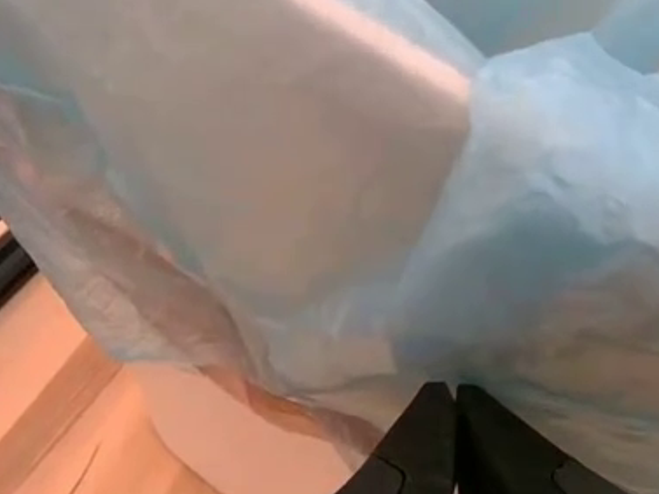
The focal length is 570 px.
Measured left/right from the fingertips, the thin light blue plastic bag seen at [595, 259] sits 2 centimetres right.
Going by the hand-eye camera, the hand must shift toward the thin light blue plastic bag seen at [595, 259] up.
